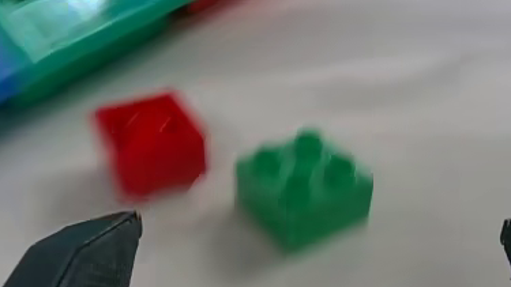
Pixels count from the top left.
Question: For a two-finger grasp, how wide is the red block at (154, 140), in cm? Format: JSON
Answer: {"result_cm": 3.1}

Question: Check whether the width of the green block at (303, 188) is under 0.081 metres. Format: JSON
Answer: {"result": true}

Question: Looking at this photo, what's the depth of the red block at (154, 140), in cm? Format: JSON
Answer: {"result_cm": 17.8}

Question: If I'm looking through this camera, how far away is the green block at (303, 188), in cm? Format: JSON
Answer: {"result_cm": 16.0}

